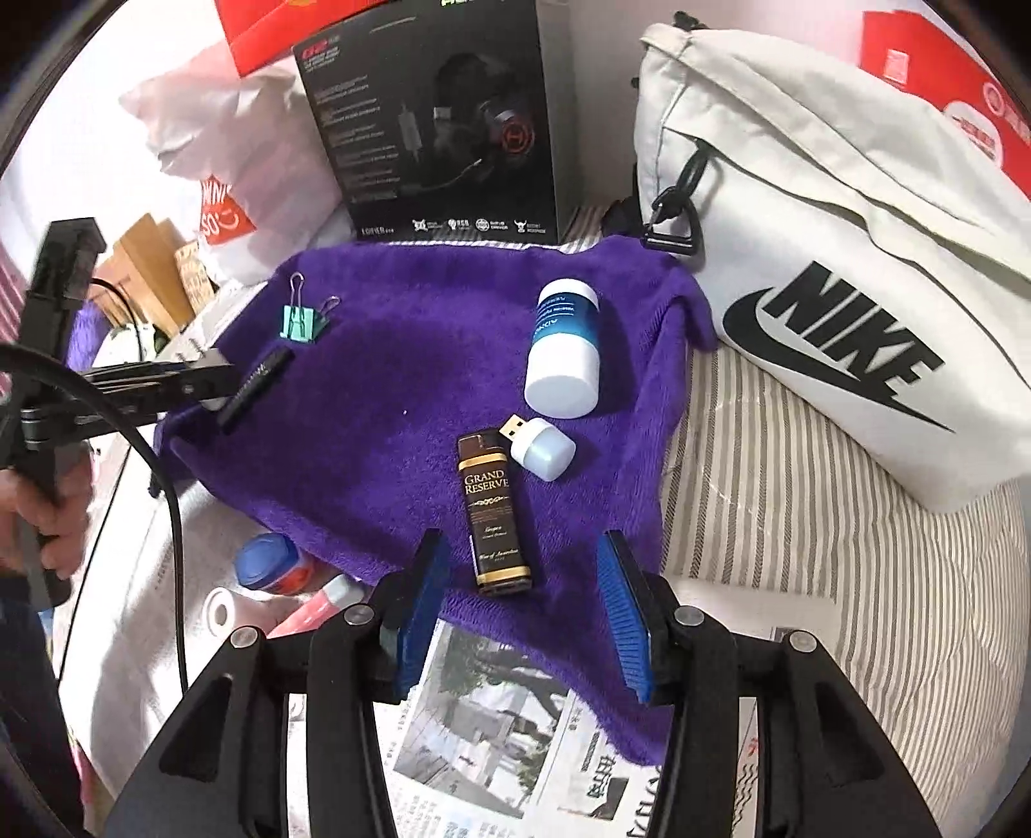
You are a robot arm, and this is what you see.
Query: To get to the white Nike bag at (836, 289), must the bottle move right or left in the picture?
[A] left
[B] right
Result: [B]
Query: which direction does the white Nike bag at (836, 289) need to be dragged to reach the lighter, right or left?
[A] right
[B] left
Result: [B]
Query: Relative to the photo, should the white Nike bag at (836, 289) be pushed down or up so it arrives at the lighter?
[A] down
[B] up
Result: [A]
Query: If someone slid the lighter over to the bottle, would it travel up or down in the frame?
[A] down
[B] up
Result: [B]
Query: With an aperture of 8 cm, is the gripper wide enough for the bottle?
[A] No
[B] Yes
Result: [B]
